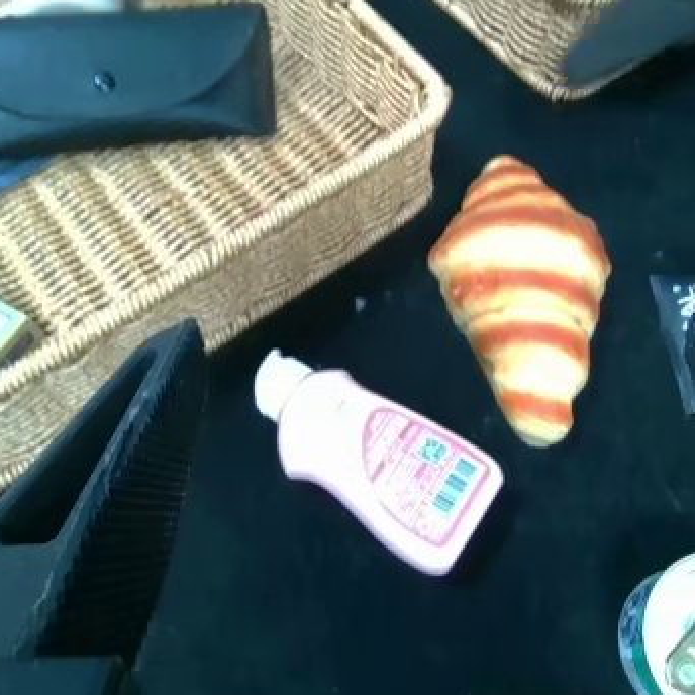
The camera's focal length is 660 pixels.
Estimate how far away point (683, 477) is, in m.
0.296
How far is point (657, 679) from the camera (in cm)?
23.1
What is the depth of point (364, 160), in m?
0.282
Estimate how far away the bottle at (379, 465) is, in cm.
27.8
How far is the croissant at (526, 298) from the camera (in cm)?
31.4
